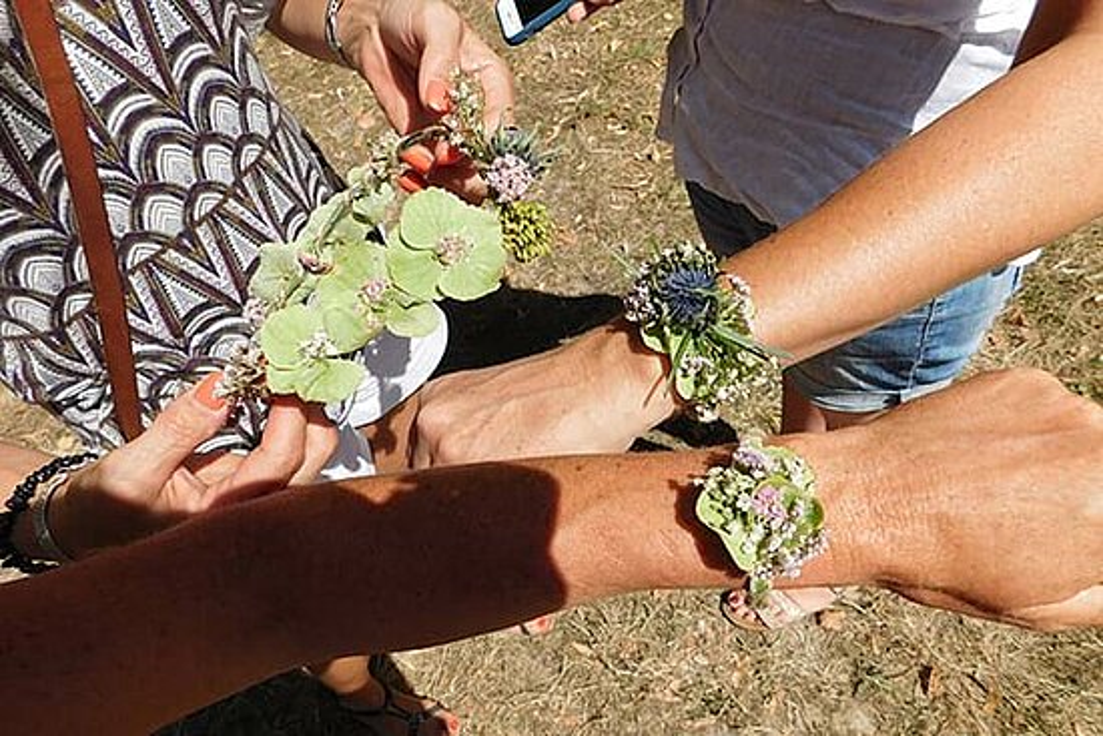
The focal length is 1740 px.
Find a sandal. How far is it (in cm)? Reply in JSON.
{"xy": [769, 612], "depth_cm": 181.6}
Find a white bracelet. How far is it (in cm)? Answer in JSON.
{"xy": [43, 522], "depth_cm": 120.9}
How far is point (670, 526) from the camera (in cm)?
104.1
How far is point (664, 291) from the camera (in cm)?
111.5
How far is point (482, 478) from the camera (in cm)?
103.5
